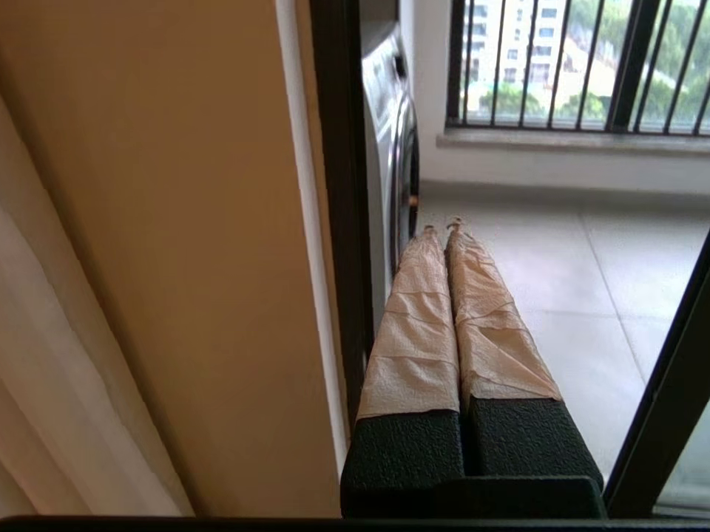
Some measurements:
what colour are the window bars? Black or very dark
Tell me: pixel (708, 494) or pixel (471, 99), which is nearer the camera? pixel (708, 494)
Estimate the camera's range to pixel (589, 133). 2.034 m
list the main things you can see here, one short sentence A curtain, a wall, a front-loading washing machine, a barred window, a tiled floor, a dark door frame and the taped gripper fingers.
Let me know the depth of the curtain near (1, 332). 0.530 m
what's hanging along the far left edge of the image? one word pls Curtain
